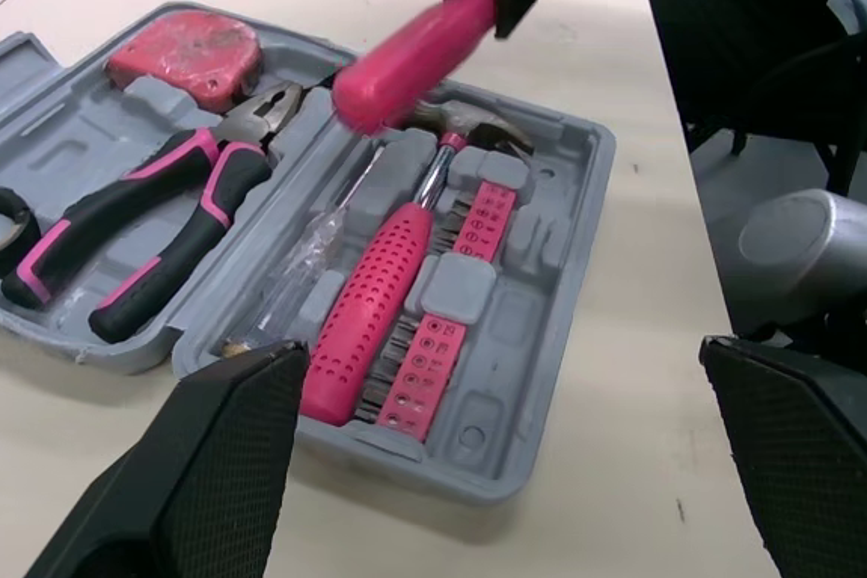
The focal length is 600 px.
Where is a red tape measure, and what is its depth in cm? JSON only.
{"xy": [184, 55], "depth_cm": 28.0}
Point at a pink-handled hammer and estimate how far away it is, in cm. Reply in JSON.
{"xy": [380, 310], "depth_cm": 20.9}
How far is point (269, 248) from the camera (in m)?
0.218
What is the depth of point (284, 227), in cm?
22.5
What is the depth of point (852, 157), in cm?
88.6
